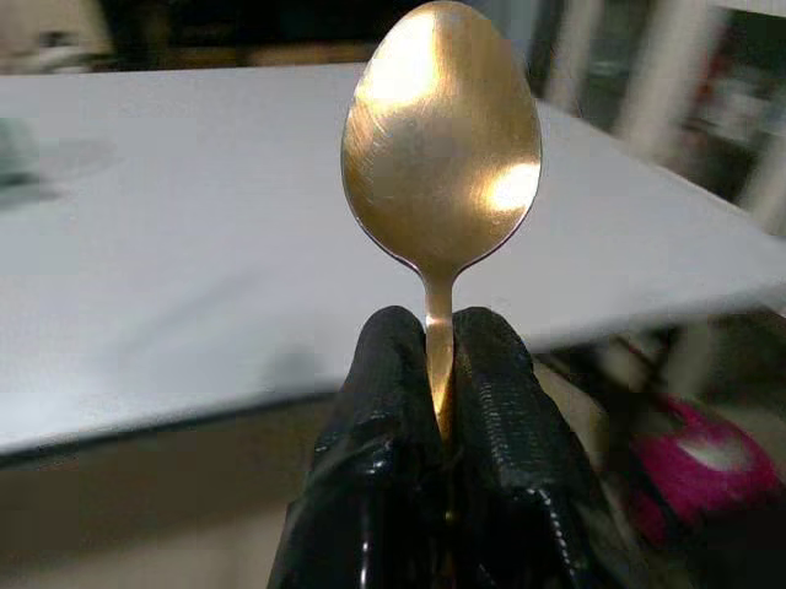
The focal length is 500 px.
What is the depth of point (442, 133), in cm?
11.1
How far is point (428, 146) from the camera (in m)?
0.111
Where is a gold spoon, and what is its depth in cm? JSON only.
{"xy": [440, 161], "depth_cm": 11.1}
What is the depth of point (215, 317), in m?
0.309
